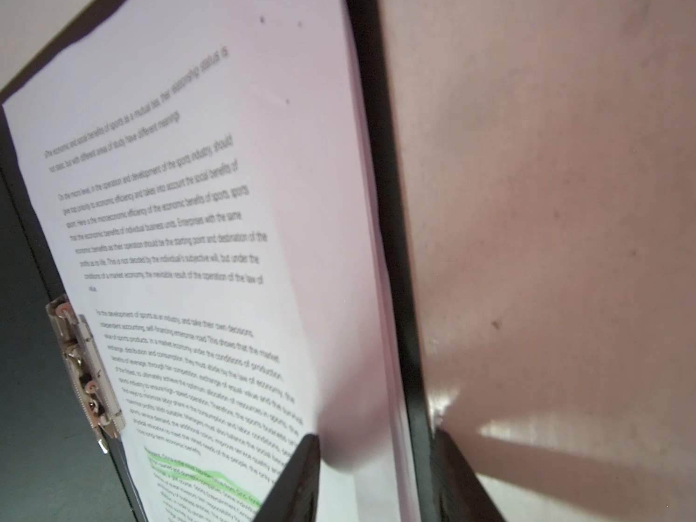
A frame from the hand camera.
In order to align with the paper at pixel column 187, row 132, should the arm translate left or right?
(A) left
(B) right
(A)

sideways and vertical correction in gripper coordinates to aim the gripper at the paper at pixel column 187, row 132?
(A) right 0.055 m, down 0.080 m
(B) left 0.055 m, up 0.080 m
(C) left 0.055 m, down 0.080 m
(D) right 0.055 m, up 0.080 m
(B)

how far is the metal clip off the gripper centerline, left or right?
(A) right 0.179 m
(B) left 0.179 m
(B)

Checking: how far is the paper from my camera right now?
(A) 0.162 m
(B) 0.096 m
(B)

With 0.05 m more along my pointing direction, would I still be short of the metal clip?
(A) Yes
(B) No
(A)

